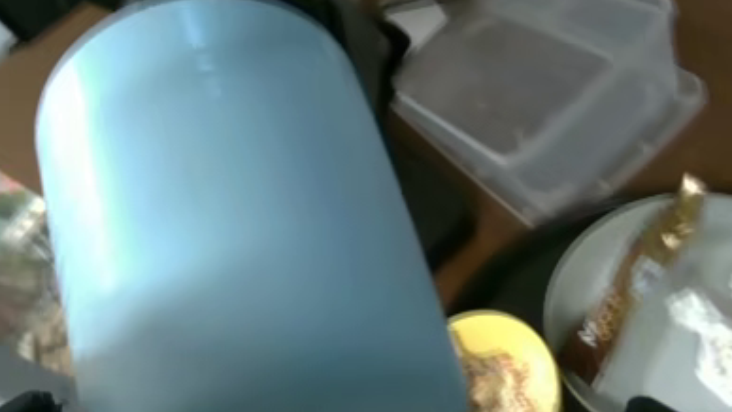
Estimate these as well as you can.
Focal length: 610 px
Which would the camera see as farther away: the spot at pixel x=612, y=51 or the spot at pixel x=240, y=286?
The spot at pixel x=612, y=51 is farther.
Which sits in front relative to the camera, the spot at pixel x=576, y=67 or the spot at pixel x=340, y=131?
Pretty sure it's the spot at pixel x=340, y=131.
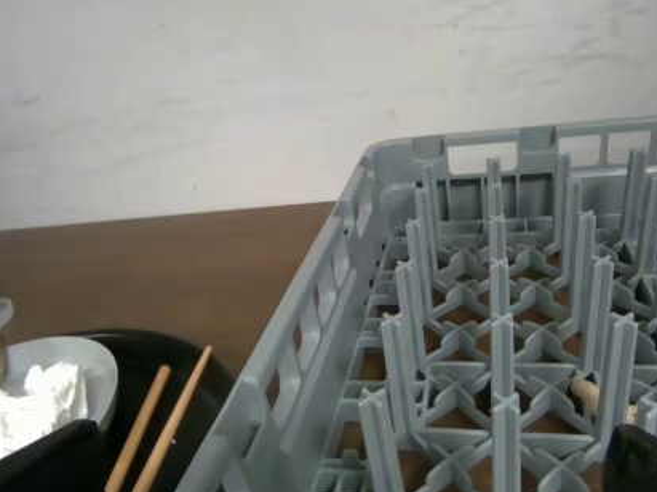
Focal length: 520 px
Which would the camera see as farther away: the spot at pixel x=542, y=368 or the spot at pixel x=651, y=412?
The spot at pixel x=542, y=368 is farther.
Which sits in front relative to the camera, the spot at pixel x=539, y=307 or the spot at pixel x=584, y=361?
Pretty sure it's the spot at pixel x=584, y=361.
